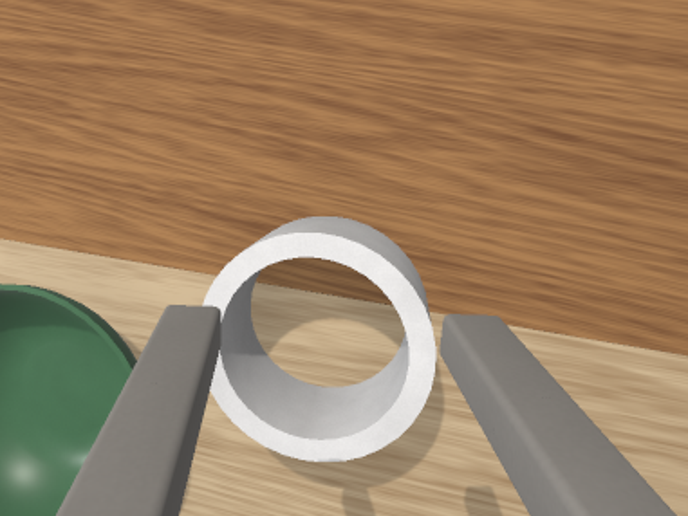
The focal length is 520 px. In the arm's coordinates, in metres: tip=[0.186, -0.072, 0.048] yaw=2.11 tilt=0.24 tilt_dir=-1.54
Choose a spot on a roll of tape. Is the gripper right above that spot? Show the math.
Roll of tape: pixel (298, 403)
Where the gripper would land: (368, 222)
Error right in the picture ≈ -0.026 m
Error up in the picture ≈ -0.083 m
Picture right, in the arm's axes = (cos(yaw), sin(yaw)) = (cos(2.11), sin(2.11)) = (-0.513, 0.858)
Picture up, in the arm's axes = (-sin(yaw), cos(yaw)) = (-0.858, -0.513)
Move = error right · picture right + error up · picture up = -0.026 · (-0.513, 0.858) + (-0.083) · (-0.858, -0.513) = (0.085, 0.020) m
Target = tip + move = (0.186, -0.072) + (0.085, 0.020) = (0.271, -0.052) m
Length of the move = √(0.085² + 0.020²) = 0.087 m
Lined up (within 0.02 m)? 0.087 ≥ 0.02, so no
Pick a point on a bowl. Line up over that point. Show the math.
Bowl: pixel (13, 401)
Where the gripper would land: (368, 222)
Error right in the picture ≈ -0.196 m
Error up in the picture ≈ -0.115 m
Picture right, in the arm's axes = (cos(yaw), sin(yaw)) = (cos(2.11), sin(2.11)) = (-0.513, 0.858)
Picture up, in the arm's axes = (-sin(yaw), cos(yaw)) = (-0.858, -0.513)
Move = error right · picture right + error up · picture up = -0.196 · (-0.513, 0.858) + (-0.115) · (-0.858, -0.513) = (0.199, -0.109) m
Target = tip + move = (0.186, -0.072) + (0.199, -0.109) = (0.385, -0.181) m
Length of the move = √(0.199² + (-0.109)²) = 0.227 m
Lined up already (within 0.02 m)? 0.227 ≥ 0.02, so no
